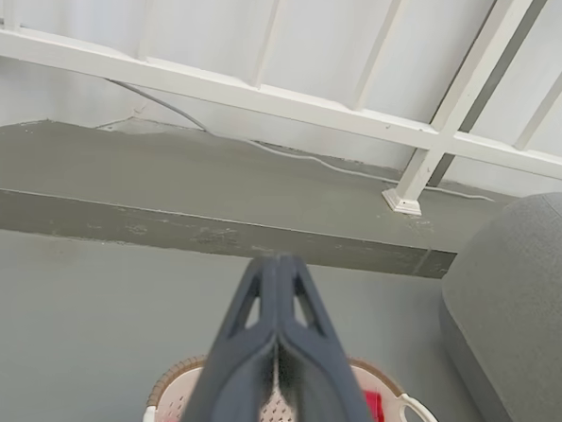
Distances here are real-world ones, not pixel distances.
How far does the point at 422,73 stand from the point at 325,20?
0.272m

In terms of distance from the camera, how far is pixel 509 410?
582mm

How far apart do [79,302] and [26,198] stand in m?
0.184

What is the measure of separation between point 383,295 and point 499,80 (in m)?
0.596

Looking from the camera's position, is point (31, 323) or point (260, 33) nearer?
point (31, 323)

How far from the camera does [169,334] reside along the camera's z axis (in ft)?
2.107

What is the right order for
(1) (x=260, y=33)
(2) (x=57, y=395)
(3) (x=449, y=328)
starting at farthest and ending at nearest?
(1) (x=260, y=33)
(3) (x=449, y=328)
(2) (x=57, y=395)

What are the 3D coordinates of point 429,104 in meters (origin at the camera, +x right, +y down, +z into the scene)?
(0.362, -0.258, 1.169)

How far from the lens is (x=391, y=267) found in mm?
925

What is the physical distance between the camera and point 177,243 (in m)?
0.784

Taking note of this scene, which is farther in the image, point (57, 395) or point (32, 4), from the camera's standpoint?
point (32, 4)

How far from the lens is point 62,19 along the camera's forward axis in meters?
0.793

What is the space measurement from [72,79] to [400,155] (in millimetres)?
759

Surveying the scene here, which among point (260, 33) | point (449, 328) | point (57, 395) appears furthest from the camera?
point (260, 33)

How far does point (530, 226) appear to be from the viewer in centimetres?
63.7

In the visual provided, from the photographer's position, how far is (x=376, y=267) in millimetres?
915

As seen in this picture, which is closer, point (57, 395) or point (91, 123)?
point (57, 395)

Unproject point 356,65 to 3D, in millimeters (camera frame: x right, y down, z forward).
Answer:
(171, -328, 1085)

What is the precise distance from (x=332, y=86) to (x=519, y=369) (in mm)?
736

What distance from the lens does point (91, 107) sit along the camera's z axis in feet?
3.069

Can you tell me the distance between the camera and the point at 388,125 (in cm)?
89.7

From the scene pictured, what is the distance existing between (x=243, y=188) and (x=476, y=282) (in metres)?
0.438

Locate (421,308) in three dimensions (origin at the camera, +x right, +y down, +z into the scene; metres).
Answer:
(0.265, 0.185, 0.873)
